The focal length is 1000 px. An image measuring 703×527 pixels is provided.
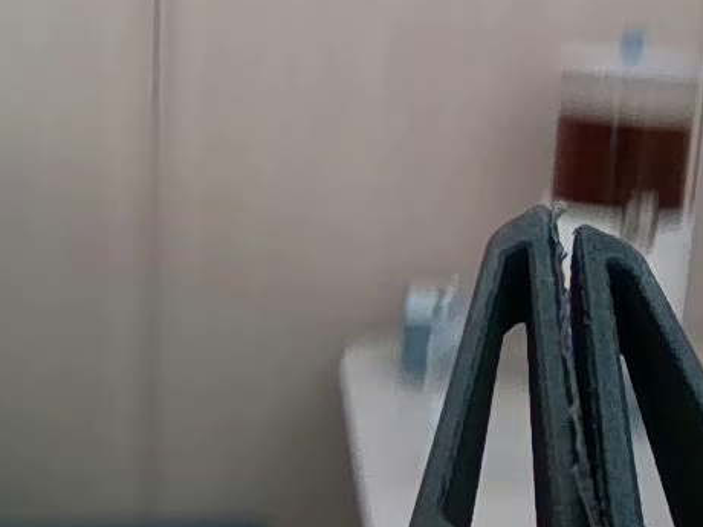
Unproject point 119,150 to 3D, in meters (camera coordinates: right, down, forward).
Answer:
(-0.320, -0.158, 1.443)

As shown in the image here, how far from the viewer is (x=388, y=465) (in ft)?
3.349

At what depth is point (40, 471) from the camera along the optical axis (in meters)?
1.557

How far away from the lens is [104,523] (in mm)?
1585

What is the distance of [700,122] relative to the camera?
4.829ft

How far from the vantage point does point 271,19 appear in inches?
55.87

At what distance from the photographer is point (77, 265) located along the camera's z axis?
1.478 meters

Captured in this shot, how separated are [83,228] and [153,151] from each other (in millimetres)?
149

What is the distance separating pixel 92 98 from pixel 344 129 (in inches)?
13.77

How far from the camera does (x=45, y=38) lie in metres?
1.393

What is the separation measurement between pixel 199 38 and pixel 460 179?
426mm

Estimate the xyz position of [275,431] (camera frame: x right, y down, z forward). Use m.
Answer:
(-0.115, 0.264, 1.577)

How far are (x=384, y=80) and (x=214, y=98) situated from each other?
243 mm

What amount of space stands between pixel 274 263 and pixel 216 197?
12.9 cm

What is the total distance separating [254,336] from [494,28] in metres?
0.585

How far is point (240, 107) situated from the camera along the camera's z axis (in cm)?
144.5

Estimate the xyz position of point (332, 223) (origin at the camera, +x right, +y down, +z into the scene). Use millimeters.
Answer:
(-25, -59, 1502)

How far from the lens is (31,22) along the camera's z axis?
1385mm
